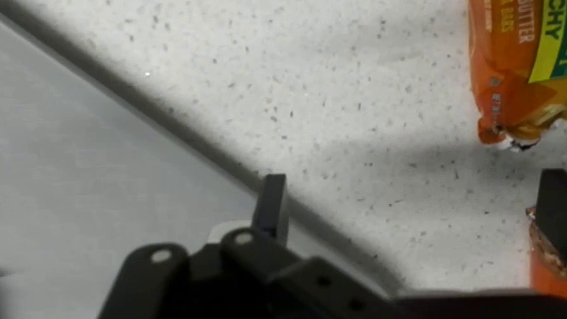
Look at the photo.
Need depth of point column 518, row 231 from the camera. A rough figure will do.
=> I'd say 9 in.
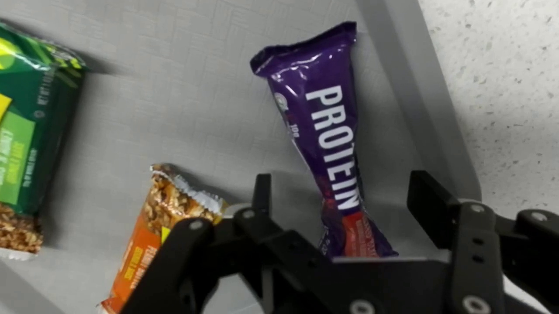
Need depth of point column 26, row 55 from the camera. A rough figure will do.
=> I'd say 5 in.
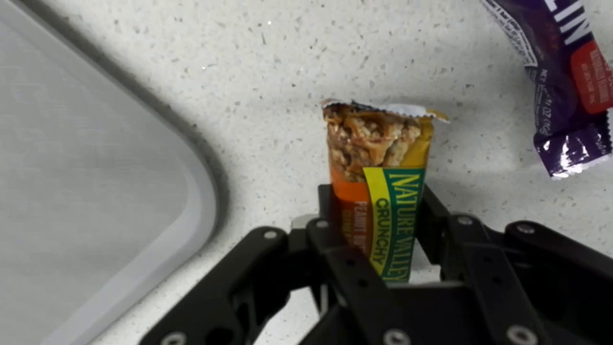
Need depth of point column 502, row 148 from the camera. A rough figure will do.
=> I'd say 8 in.
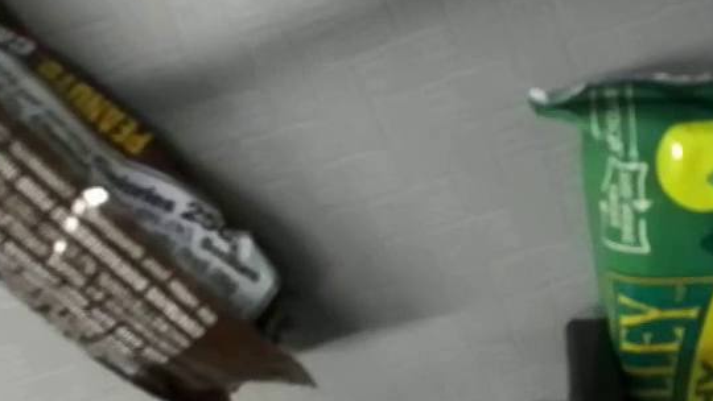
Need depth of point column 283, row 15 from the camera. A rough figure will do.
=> I'd say 6 in.
